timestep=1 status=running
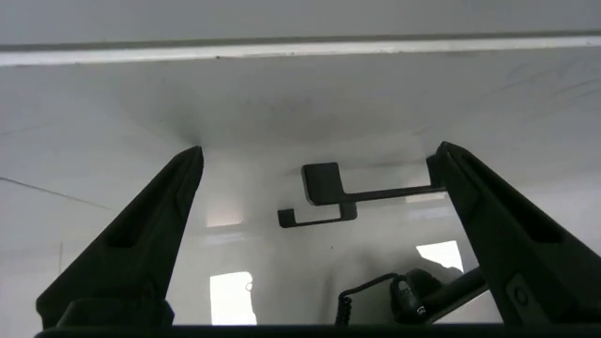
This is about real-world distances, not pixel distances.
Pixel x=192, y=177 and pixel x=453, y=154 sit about 9.3 centimetres from each other.
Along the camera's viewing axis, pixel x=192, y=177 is 10.7 centimetres out.
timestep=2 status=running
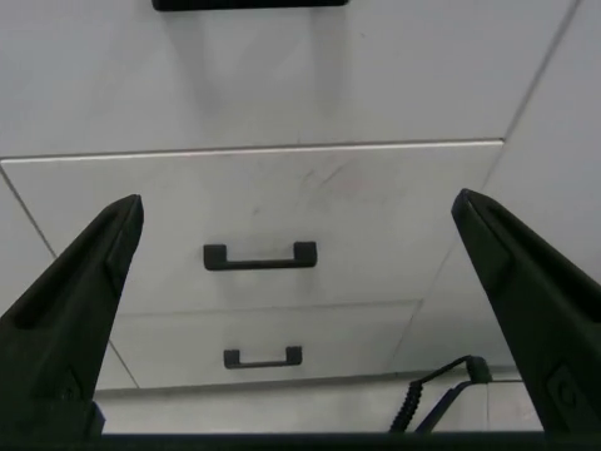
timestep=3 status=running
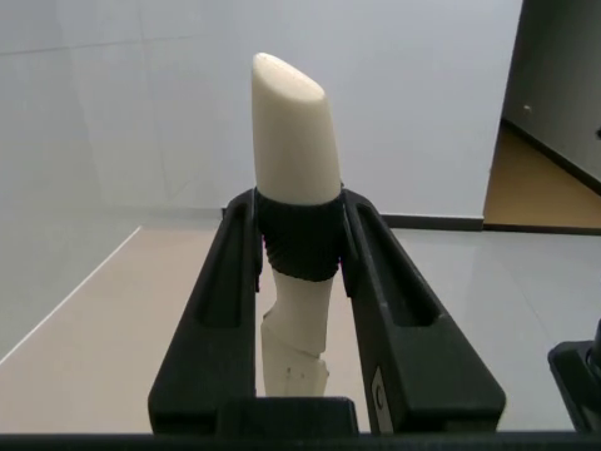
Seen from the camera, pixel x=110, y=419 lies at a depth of 50.1 centimetres.
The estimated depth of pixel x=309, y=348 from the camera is 14.0 centimetres.
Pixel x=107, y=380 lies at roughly 56.8 centimetres from the camera.
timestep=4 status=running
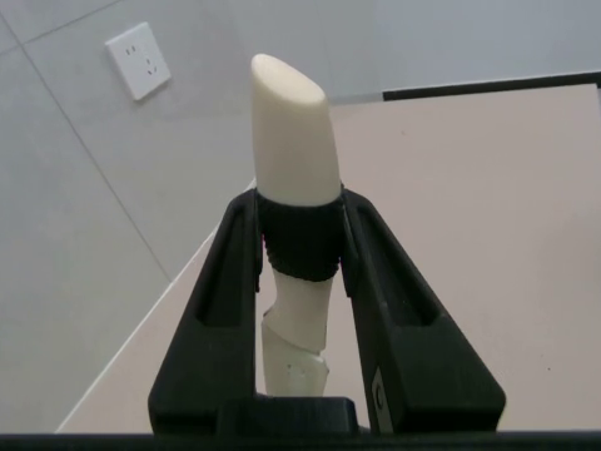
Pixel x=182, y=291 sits 67.8 centimetres from the camera.
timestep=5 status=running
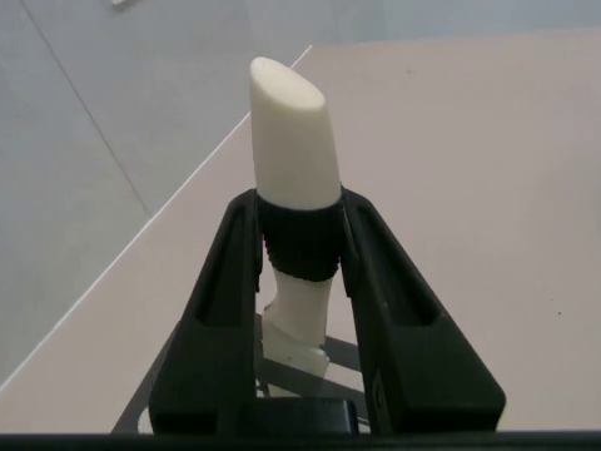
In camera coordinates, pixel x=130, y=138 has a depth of 56.8 centimetres.
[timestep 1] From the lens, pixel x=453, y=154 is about 10.8 centimetres away.
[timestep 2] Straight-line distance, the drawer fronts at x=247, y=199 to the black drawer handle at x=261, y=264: 6.5 centimetres.
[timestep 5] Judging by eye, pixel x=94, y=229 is 52.7 centimetres from the camera.
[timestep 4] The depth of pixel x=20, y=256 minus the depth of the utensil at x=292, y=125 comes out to 36.1 centimetres.
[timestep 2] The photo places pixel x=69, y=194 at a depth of 28.9 centimetres.
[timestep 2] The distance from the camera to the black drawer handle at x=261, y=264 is 35.0 centimetres.
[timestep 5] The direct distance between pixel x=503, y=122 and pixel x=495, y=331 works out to 40.4 centimetres.
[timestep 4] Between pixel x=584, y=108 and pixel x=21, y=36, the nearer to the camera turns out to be pixel x=21, y=36.
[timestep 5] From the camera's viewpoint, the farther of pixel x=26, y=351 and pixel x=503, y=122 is pixel x=503, y=122.
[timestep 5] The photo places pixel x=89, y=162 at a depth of 51.0 centimetres.
